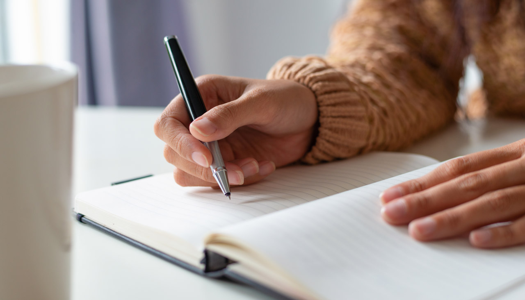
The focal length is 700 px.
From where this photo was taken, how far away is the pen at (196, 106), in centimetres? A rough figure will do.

51cm

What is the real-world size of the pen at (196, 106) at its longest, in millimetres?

128mm

